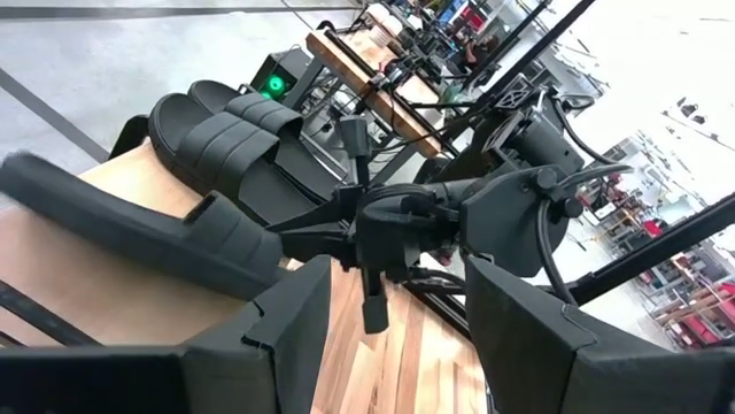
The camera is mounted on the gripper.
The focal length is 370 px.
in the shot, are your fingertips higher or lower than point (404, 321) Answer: Higher.
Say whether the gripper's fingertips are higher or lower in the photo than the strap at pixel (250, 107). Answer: Lower.
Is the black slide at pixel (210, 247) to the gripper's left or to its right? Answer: Left.
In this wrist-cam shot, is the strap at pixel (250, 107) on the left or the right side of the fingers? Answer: Left.
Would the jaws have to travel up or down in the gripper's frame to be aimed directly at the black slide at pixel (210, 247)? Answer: Down.
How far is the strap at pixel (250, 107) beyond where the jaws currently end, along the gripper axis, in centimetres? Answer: Approximately 37.4cm.
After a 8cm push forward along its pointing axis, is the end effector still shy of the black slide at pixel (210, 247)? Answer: Yes.
